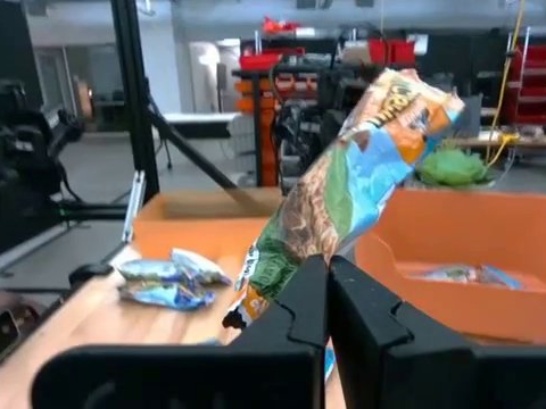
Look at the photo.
In this image, the depth of the spot at <156, 312> is roughly 0.47 metres.
The camera's distance to the spot at <30, 122> comes out to 0.69 metres.
Between the spot at <433, 117> and the spot at <173, 174>, the one lying at greater depth is the spot at <173, 174>.
In camera coordinates, the spot at <59, 89> has a depth of 4.56 metres.
Straight-line distance, the spot at <514, 174> to the spot at <30, 122>: 4.08 metres.
